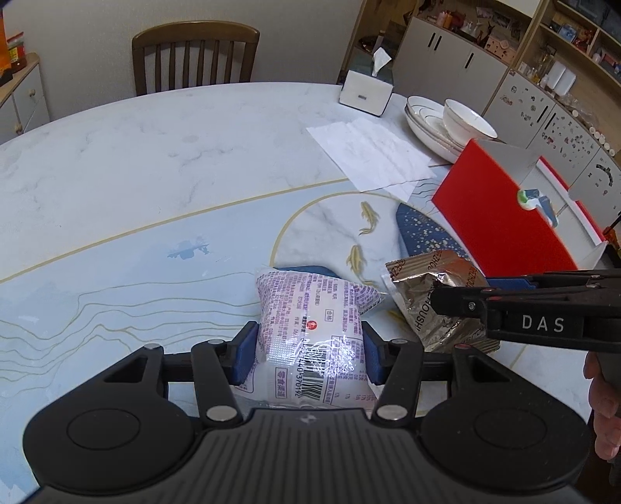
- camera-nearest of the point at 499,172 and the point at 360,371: the point at 360,371
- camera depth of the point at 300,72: 1110 mm
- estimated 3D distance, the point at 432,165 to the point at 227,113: 333 mm
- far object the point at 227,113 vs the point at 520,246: the point at 227,113
